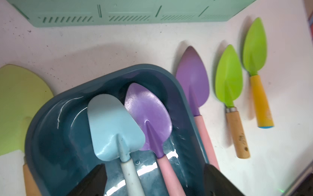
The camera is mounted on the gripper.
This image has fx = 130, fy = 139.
Tell me the distance between the camera and the point at (33, 95).
a: 33 centimetres
b: 7 centimetres
c: 15 centimetres
c
Tell me if the point at (223, 194) is farther away than the dark teal storage box at pixel (37, 130).
a: No
b: Yes
a
What's the 3D distance the dark teal storage box at pixel (37, 130) to the point at (267, 115)?
a: 36 centimetres
b: 19 centimetres
c: 67 centimetres
a
depth from camera for the point at (254, 138)
a: 29 centimetres
b: 126 centimetres
c: 60 centimetres
a
Which object, the point at (290, 61) or the point at (258, 105), has more distance to the camera?
a: the point at (290, 61)
b: the point at (258, 105)
a
